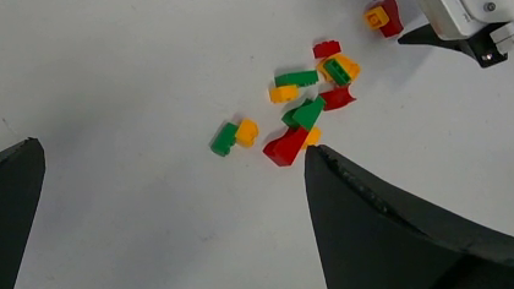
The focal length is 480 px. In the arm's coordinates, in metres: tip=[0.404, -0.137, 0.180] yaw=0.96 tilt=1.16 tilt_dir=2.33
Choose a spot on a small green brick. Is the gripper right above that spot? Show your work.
Small green brick: at (224, 141)
Spot straight below the gripper: (67, 180)
Gap right in the image ~ 0.110 m
Gap up in the image ~ 0.032 m
Image right, in the arm's axes = (cos(yaw), sin(yaw)) = (cos(0.96), sin(0.96)) = (0.574, 0.819)
Image up, in the arm's axes = (-sin(yaw), cos(yaw)) = (-0.819, 0.574)
Move = gap right * image right + gap up * image up = 0.110 * (0.574, 0.819) + 0.032 * (-0.819, 0.574) = (0.037, 0.108) m
Target = tip + move = (0.404, -0.137) + (0.037, 0.108) = (0.441, -0.029) m
Length of the move = sqrt(0.037**2 + 0.108**2) = 0.114 m
Lined up (within 0.02 m)? 0.114 >= 0.02, so no
